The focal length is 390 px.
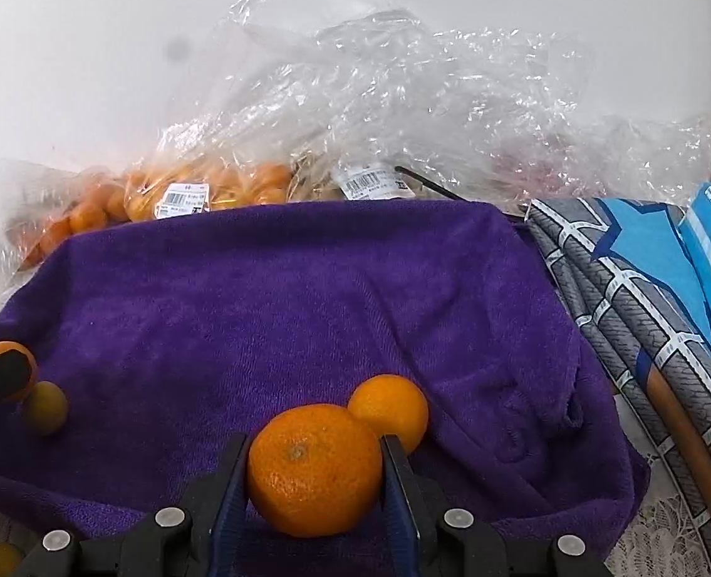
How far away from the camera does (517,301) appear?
0.593 feet

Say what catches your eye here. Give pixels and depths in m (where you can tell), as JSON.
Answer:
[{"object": "small mandarin", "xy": [388, 403], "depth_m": 0.133}, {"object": "yellowish fruit", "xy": [46, 406], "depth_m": 0.137}, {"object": "grey plaid cloth", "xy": [682, 372]}, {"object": "round mandarin", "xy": [316, 479], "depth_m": 0.086}]

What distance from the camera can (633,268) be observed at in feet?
0.550

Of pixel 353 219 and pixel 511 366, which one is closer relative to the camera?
pixel 511 366

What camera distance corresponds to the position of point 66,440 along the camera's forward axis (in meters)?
0.142

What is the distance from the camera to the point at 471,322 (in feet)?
0.647

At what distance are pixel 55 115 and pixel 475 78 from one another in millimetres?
471

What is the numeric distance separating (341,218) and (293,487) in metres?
0.189

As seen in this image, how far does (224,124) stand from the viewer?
33.5cm

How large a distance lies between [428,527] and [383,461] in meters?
0.032

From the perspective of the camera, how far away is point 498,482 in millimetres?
125

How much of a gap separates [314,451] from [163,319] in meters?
0.161

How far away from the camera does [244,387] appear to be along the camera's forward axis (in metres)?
0.171

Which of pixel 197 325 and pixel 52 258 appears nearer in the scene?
pixel 197 325

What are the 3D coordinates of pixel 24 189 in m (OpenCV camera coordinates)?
(-0.289, -0.105, 0.243)

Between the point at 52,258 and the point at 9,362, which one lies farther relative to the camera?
the point at 52,258

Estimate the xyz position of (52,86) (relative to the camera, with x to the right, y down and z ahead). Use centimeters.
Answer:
(-34.8, -26.8, 31.1)

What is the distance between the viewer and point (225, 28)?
30.4 cm
